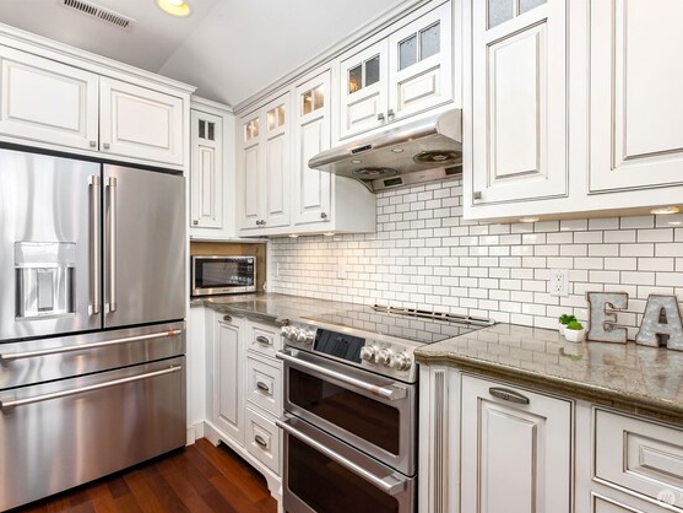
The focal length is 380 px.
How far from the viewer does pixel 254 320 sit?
7.44 ft

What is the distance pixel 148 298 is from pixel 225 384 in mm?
759

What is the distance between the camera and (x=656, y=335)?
52.5 inches

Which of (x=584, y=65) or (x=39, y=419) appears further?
(x=39, y=419)

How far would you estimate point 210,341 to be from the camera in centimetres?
275

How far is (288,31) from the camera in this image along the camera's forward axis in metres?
2.23

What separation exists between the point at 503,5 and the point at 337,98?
986 millimetres

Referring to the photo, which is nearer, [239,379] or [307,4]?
[307,4]

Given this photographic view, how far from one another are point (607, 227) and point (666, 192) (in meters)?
0.42

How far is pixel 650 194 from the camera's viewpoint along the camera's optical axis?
1117 mm

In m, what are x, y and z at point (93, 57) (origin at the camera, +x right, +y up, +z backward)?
(-1.44, 1.16, -2.25)

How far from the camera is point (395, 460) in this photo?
4.63 feet

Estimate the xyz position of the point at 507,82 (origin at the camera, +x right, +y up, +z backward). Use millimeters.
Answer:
(641, 669, -1428)

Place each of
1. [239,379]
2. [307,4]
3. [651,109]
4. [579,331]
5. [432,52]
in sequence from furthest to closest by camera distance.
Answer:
1. [239,379]
2. [307,4]
3. [432,52]
4. [579,331]
5. [651,109]

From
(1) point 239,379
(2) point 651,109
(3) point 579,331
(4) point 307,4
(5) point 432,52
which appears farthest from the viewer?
(1) point 239,379

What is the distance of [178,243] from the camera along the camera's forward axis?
2590 millimetres

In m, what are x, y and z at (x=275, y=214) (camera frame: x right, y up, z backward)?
(-0.47, 0.30, -2.70)

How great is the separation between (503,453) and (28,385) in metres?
2.34

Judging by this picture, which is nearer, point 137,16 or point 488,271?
point 488,271

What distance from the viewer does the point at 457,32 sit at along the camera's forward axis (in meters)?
1.60

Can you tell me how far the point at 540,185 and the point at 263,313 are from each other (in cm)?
154

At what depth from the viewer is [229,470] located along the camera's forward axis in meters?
2.37

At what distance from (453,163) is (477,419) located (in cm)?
126
